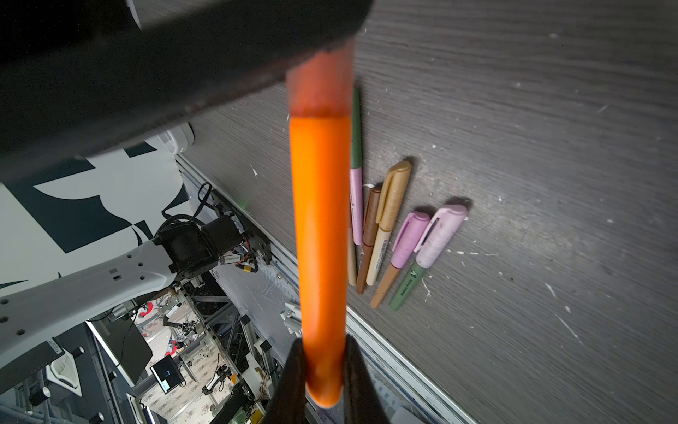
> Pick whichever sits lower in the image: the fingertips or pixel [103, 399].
Pixel [103, 399] is lower in the image.
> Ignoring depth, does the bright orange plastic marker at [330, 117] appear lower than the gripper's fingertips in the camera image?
No.
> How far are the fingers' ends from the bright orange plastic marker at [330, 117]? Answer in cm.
About 8.2 centimeters straight-line.
